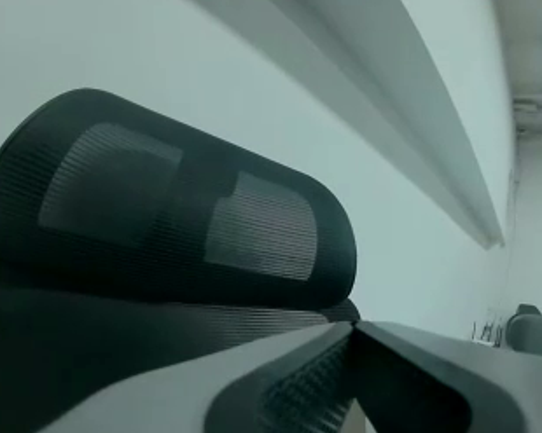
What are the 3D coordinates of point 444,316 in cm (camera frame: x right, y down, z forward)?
(99.1, 62.4, 128.8)

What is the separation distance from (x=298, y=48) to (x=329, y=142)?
0.190m

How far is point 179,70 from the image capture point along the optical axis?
0.315 metres

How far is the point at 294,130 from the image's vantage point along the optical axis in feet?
1.462

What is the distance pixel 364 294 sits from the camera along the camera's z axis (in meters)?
0.661

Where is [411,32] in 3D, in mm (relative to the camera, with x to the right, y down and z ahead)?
(242, -345, 372)

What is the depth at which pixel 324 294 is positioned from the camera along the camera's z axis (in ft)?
1.083

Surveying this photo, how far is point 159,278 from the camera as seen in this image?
27.3 cm

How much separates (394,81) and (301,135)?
307 mm

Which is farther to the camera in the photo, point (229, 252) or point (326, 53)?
point (326, 53)

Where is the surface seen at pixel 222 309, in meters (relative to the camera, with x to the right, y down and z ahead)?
(-0.059, 0.110, 0.314)

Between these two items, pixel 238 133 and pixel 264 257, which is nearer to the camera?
pixel 264 257

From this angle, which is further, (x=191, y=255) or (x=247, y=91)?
(x=247, y=91)

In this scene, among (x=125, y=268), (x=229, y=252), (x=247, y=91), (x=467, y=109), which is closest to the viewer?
(x=125, y=268)

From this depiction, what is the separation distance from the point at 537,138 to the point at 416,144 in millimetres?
3447

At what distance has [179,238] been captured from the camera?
278 mm

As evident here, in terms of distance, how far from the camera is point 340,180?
539 mm

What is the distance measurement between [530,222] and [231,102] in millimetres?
3684

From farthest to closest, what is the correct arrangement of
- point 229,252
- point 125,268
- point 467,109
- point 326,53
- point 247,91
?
point 467,109
point 326,53
point 247,91
point 229,252
point 125,268

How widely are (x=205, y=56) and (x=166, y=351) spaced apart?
0.364 meters

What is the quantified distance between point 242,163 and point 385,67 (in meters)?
0.435

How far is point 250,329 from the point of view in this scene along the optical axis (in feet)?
1.077

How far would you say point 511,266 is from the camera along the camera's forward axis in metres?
2.319
